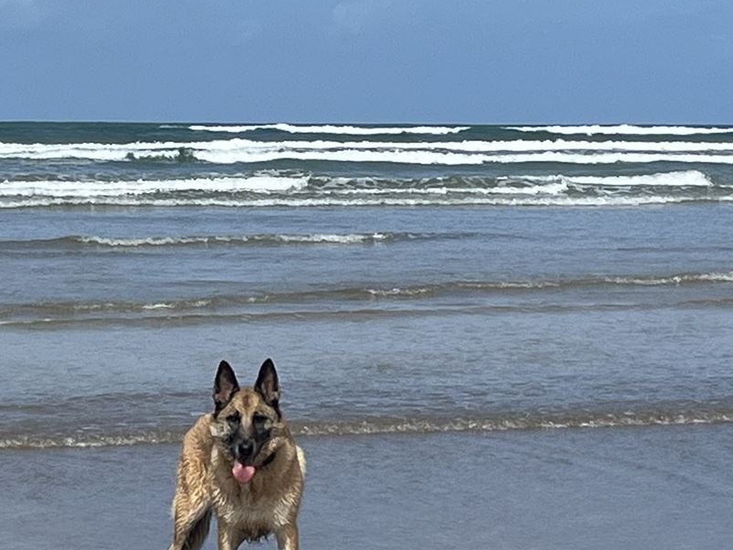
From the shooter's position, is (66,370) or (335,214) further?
(335,214)

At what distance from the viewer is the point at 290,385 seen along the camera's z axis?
11.5m

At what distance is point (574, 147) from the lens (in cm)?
5242

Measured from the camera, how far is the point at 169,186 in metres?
33.4

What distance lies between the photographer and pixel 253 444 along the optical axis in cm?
654

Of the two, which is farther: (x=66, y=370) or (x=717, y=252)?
(x=717, y=252)

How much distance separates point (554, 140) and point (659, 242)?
3548cm

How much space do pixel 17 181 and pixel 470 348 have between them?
72.7ft

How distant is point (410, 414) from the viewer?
1060cm

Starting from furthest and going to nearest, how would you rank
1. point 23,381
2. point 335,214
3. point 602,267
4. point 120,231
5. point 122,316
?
point 335,214 > point 120,231 > point 602,267 > point 122,316 > point 23,381

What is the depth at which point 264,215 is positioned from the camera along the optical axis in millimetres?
27037

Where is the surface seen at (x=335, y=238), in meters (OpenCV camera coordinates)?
(-0.40, -0.48, 22.30)

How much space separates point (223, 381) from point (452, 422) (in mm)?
4076

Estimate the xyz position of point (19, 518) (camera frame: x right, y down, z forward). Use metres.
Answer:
(-1.65, 1.16, 8.09)

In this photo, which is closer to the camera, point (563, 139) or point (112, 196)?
point (112, 196)

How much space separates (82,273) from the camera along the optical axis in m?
17.6

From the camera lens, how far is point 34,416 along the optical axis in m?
10.2

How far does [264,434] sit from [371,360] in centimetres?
593

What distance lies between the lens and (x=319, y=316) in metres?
14.6

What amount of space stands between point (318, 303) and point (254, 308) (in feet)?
2.28

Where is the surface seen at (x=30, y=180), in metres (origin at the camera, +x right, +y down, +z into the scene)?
(-6.71, -1.88, 34.00)

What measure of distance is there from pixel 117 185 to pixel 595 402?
2313cm

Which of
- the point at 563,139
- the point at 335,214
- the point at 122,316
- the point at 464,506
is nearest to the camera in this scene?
the point at 464,506
